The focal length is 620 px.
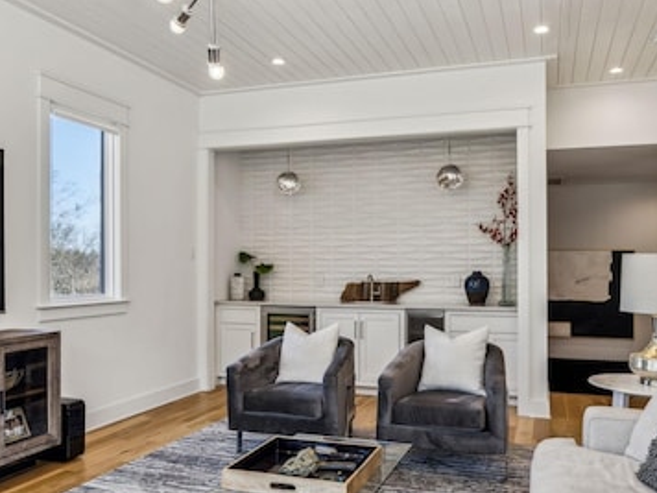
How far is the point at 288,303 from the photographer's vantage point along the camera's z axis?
6080mm

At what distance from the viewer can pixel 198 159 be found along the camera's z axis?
19.8 feet

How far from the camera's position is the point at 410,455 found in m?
3.84

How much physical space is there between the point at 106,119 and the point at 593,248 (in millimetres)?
6458

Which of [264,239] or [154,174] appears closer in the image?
[154,174]

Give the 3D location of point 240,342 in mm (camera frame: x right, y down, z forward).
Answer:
(-871, 963, 6155)

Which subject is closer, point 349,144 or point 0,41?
point 0,41

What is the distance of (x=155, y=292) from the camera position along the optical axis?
17.5 feet

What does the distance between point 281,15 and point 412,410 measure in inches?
106

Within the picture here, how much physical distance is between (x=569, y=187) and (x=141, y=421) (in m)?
6.37

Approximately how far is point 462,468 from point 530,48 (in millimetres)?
3182

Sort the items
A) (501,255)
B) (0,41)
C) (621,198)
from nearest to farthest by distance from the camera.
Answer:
(0,41) → (501,255) → (621,198)

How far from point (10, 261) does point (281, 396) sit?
6.18 feet

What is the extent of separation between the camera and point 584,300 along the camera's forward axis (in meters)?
8.21

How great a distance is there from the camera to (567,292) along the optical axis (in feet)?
27.3

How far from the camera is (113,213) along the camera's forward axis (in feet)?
16.2

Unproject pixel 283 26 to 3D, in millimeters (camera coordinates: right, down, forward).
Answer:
(-312, -1526, 4373)

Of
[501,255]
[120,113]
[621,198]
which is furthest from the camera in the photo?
[621,198]

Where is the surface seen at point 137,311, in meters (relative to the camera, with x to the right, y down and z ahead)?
(-1.56, 0.53, 5.08)

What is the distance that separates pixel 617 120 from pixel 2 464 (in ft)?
18.2

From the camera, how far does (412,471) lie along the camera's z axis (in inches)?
140

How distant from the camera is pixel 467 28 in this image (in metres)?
4.40

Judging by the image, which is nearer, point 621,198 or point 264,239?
point 264,239
